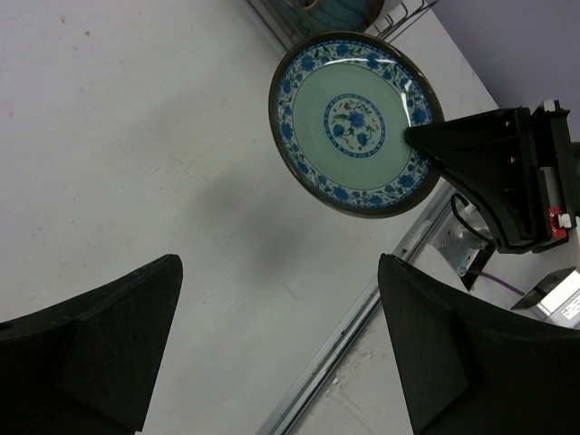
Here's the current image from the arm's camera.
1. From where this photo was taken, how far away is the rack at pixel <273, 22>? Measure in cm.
about 51.6 centimeters
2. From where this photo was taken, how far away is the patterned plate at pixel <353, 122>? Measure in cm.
about 28.3 centimeters
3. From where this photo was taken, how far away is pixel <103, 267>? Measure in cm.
about 39.1 centimeters
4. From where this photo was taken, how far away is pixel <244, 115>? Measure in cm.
about 48.2 centimeters
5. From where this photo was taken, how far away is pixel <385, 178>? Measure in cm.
about 27.7 centimeters
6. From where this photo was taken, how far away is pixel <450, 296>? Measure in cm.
about 9.5 centimeters
